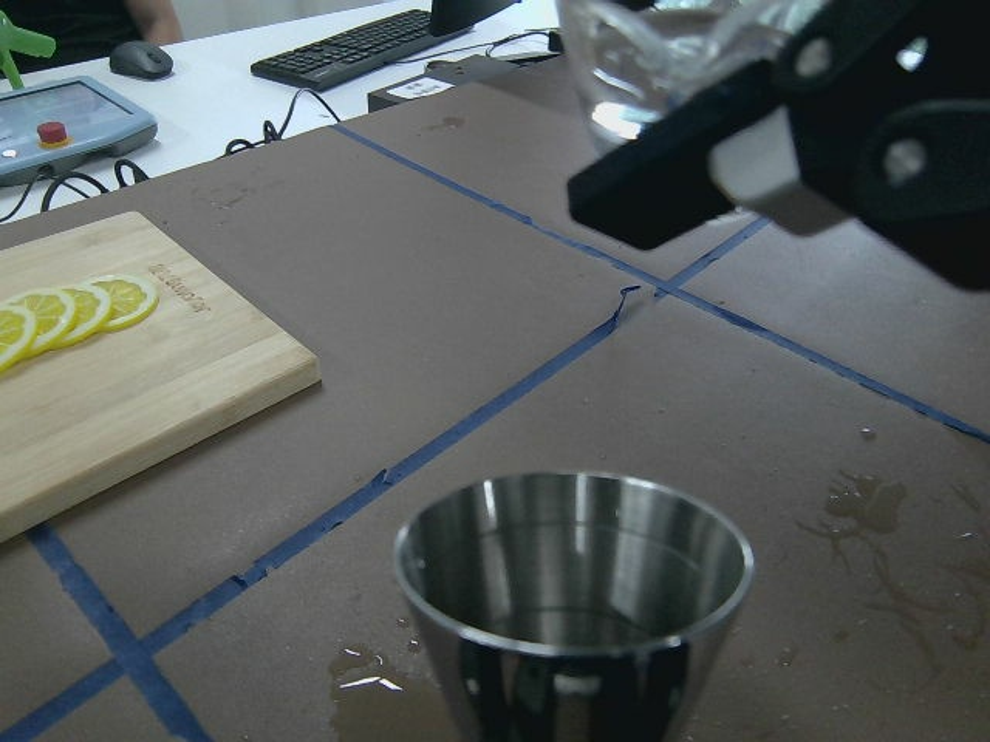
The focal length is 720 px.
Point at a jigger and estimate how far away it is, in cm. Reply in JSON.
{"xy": [573, 591], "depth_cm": 15.7}
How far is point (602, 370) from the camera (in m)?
0.441
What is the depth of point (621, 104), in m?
0.115
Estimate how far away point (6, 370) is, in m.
0.389
